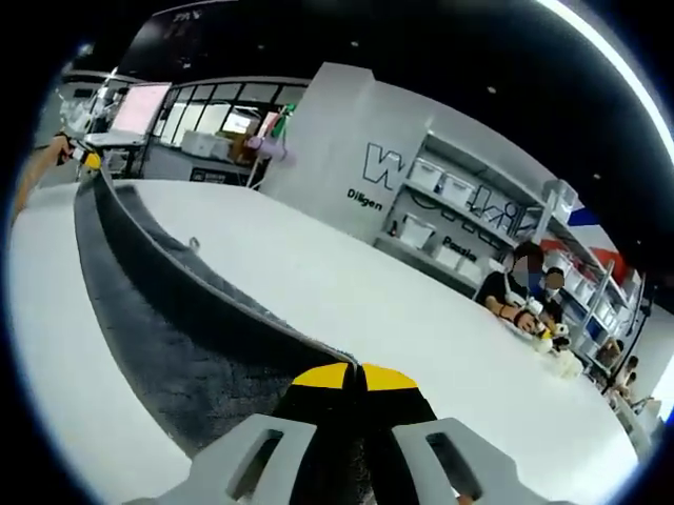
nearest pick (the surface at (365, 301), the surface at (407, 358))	The surface at (407, 358)
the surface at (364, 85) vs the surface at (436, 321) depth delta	170 cm
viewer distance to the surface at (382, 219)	262 cm
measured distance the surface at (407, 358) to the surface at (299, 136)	291 cm
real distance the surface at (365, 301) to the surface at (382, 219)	229 cm
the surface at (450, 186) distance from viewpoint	182 cm
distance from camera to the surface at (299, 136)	250 cm
